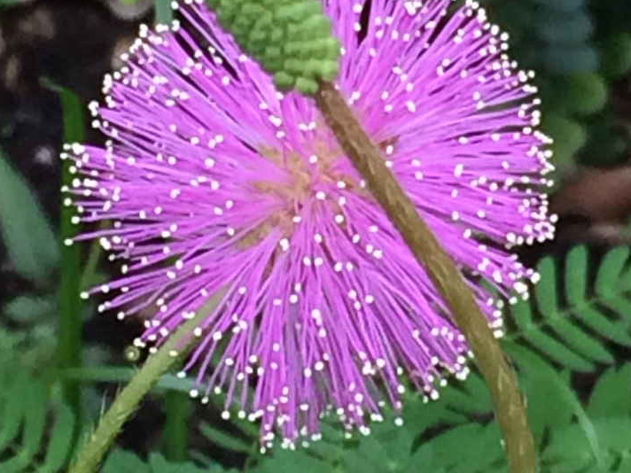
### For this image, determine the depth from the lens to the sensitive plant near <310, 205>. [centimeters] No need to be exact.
10 cm

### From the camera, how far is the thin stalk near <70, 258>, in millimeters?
114 mm

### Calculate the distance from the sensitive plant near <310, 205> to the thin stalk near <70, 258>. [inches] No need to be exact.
1 in

